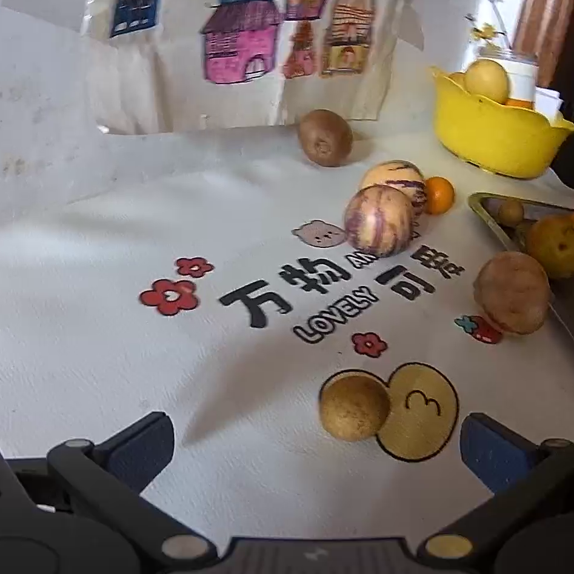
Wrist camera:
> If I pad the canvas so the white printed cloth seen at x=40, y=324 ends up centred, which side needs no padding, left or right?
A: right B: left
A
> If the robot was trying to centre the white printed cloth seen at x=40, y=324, did its aim overshoot to the left?
A: yes B: no
B
